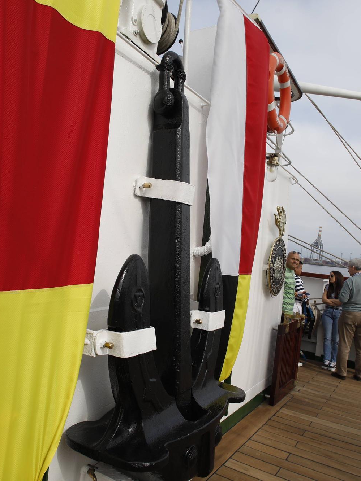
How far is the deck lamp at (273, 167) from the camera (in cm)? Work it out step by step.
Endpoints: (273, 153), (273, 181)
True span ≈ 24.5 cm
Apparent span = 181 - 153 = 28 px
Focal length ≈ 410 px
Distance from the camera = focal length · true span / apparent span = 410 · 24.5 / 28 = 358.8 cm
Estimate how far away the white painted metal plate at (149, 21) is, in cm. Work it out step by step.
Endpoints: (148, 4), (151, 43)
True span ≈ 17.8 cm
Apparent span = √((151 - 148)² + (43 - 4)²) = 39 px
Distance from the camera = focal length · true span / apparent span = 410 · 17.8 / 39 = 187.1 cm
